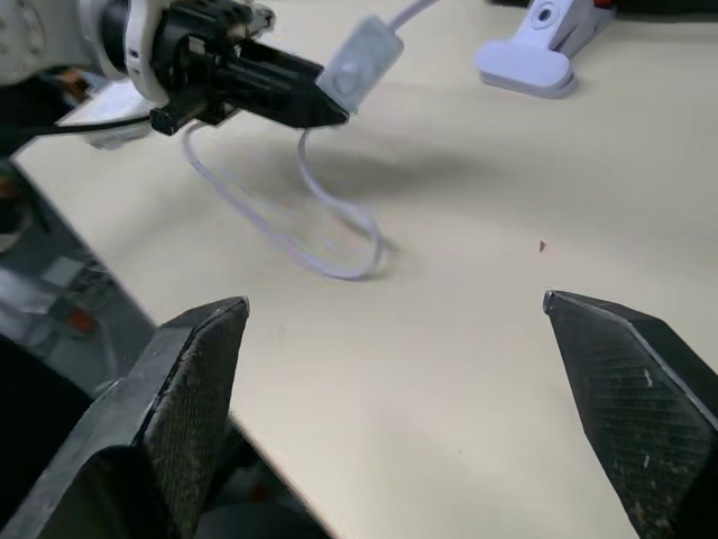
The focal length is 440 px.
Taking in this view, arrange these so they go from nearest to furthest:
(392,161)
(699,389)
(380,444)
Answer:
(699,389) < (380,444) < (392,161)

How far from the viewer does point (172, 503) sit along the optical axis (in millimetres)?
62

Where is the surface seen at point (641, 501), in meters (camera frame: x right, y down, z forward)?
(0.045, 0.036, 0.068)

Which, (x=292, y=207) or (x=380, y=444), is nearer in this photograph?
(x=380, y=444)

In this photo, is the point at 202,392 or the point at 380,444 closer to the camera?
the point at 202,392

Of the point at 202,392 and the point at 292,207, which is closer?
the point at 202,392

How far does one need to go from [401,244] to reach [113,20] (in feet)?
0.62

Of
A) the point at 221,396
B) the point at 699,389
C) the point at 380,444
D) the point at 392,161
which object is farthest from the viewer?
the point at 392,161

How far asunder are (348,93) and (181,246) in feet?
0.58

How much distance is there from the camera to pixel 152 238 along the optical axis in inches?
13.53

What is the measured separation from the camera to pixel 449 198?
255 mm

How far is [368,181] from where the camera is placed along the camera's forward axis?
28.8cm

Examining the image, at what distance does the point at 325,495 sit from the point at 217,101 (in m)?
0.21

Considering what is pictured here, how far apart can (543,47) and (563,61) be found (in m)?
0.02

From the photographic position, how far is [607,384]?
0.256ft

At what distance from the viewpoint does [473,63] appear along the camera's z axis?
29.5 centimetres

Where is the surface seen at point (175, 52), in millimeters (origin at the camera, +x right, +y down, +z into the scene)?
(-90, -110, 223)

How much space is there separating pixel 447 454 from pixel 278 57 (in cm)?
20.9

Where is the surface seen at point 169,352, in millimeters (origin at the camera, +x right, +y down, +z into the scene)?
(-29, 13, 70)

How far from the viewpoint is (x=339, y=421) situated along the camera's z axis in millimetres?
198

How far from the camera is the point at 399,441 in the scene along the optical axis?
18.1cm

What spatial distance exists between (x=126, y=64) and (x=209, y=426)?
8.99 inches

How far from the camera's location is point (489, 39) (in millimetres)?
332
